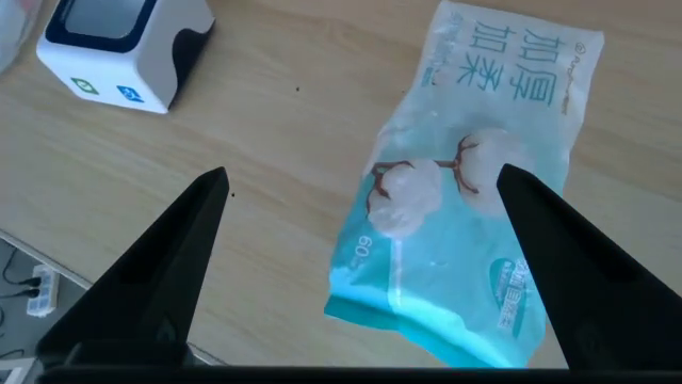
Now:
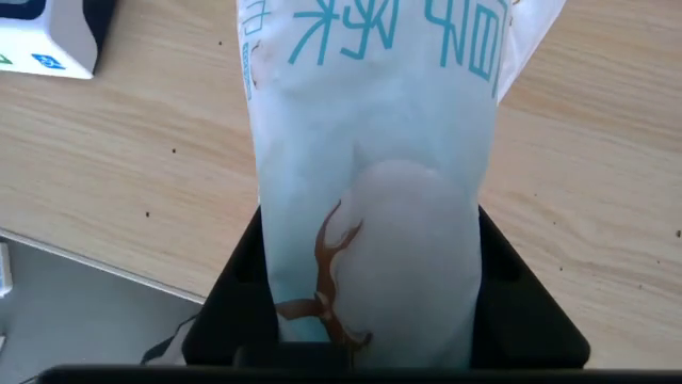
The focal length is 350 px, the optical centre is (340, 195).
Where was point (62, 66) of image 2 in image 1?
[141, 99]
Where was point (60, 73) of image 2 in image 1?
[138, 105]
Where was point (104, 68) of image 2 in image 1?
[180, 105]
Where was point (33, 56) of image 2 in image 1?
[118, 87]
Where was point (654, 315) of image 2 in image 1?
out of view
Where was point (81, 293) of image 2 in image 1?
hidden
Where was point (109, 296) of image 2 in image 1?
hidden
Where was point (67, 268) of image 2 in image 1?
hidden
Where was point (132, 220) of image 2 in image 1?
hidden
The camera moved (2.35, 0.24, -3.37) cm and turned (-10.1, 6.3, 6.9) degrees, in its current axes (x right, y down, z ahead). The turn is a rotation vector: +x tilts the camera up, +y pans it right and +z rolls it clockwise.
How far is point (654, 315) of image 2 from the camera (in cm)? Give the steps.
In image 1: out of view, so can't triangulate
Depth ≈ 23.8 cm
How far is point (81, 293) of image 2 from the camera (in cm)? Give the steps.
In image 1: hidden, so can't triangulate
Depth ≈ 24.9 cm
